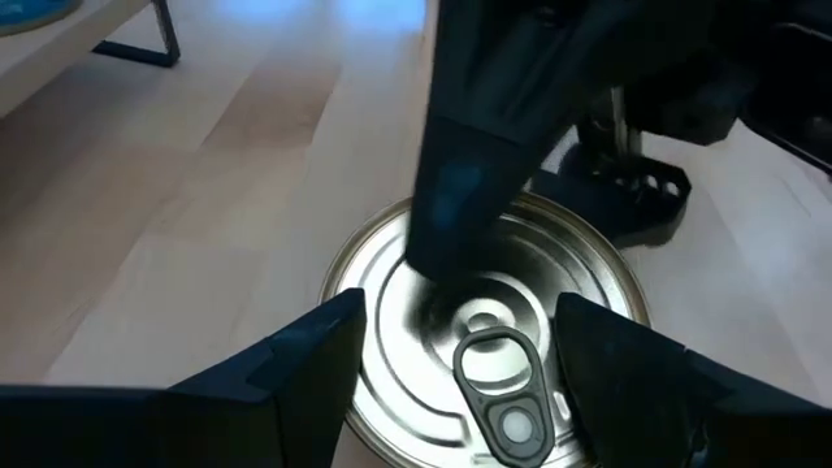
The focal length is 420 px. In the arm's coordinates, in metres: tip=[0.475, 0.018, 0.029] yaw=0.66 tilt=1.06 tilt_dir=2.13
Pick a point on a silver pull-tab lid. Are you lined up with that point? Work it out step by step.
Silver pull-tab lid: pixel (488, 324)
Spot straight below the gripper: (456, 316)
Error right in the picture ≈ 0.009 m
Error up in the picture ≈ -0.002 m
Picture right, in the arm's axes = (cos(yaw), sin(yaw)) = (cos(0.66), sin(0.66)) = (0.790, 0.613)
Picture up, in the arm's axes = (-sin(yaw), cos(yaw)) = (-0.613, 0.790)
Move = error right × picture right + error up × picture up = 0.009 × (0.790, 0.613) + (-0.002) × (-0.613, 0.790) = (0.008, 0.004) m
New position = tip + move = (0.475, 0.018) + (0.008, 0.004) = (0.483, 0.022) m
Distance to move = √(0.008² + 0.004²) = 0.009 m
Lined up (within 0.02 m)? 0.009 < 0.02, so yes
